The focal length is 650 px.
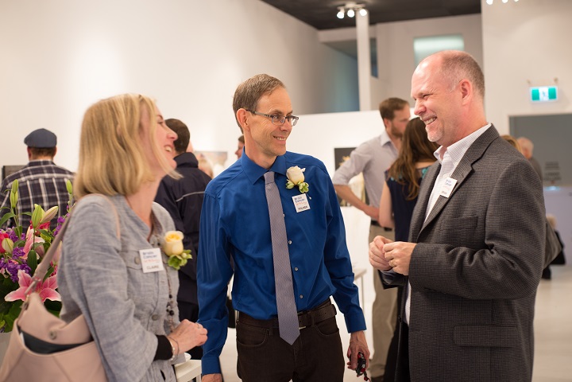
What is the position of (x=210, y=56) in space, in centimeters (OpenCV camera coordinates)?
(-103, -182, 889)

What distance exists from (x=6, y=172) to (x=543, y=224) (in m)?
4.53

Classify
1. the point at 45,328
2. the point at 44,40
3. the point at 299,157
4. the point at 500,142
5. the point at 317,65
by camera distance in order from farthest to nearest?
the point at 317,65 > the point at 44,40 > the point at 299,157 > the point at 500,142 > the point at 45,328

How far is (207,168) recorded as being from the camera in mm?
8109

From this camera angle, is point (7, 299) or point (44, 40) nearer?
point (7, 299)

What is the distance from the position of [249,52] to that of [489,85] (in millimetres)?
4022

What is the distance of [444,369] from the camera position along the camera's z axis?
2127mm

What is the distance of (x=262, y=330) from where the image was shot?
236 cm

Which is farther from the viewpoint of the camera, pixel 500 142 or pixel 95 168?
pixel 500 142

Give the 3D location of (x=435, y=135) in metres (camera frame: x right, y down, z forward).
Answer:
(0.52, -0.19, 2.29)

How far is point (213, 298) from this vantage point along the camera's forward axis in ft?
8.01

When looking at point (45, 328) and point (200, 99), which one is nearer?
point (45, 328)

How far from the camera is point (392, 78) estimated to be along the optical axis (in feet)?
45.6

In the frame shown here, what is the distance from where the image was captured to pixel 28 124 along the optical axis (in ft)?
18.5

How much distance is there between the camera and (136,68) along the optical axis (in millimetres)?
7180

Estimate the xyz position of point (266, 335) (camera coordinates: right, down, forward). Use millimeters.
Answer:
(-70, 519, 2354)

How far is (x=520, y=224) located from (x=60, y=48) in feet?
16.8

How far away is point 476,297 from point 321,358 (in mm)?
657

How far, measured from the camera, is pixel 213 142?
29.7ft

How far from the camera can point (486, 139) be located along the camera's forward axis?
2.19 m

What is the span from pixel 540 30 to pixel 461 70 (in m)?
9.27

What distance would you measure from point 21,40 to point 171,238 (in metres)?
4.44

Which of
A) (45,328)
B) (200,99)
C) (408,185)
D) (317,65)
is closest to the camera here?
(45,328)
